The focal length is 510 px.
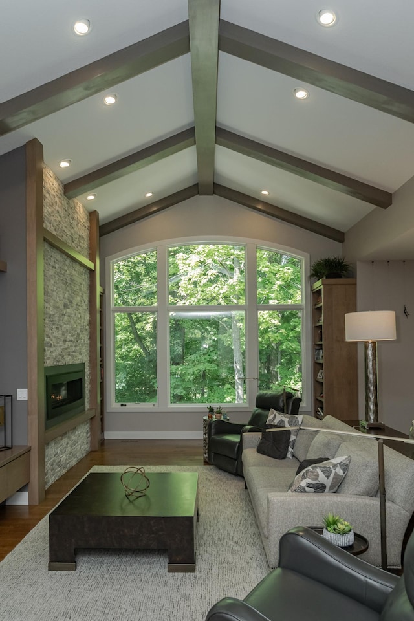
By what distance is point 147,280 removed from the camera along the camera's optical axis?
8508 mm

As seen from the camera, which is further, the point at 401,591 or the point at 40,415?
the point at 40,415

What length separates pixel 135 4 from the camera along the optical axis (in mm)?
3604

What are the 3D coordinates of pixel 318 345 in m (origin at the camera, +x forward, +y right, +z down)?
(8.02, 1.76, 0.55)

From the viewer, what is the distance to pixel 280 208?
26.7 ft

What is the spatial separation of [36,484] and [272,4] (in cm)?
453

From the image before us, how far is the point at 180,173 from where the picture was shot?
24.0ft

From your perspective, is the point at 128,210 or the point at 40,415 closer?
the point at 40,415

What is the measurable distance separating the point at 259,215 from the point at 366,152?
324 centimetres

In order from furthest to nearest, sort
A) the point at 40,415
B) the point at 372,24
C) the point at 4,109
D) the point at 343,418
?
the point at 343,418 > the point at 40,415 > the point at 4,109 > the point at 372,24

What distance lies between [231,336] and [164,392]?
1.43 metres

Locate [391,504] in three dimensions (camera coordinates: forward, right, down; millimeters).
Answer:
(3205, 1161, 1222)

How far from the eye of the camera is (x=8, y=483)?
173 inches

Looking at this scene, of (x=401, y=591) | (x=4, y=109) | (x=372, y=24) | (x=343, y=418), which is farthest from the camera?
(x=343, y=418)

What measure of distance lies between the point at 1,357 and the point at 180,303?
387cm

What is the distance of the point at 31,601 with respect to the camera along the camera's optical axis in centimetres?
299

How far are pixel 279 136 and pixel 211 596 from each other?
4.53m

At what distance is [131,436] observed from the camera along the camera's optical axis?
8.24 m

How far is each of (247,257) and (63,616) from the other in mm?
6308

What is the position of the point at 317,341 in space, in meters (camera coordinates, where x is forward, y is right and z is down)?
(8.03, 1.75, 0.48)

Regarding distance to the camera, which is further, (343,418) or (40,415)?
(343,418)

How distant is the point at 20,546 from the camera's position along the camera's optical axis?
3.82 meters

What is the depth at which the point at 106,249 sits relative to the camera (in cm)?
848
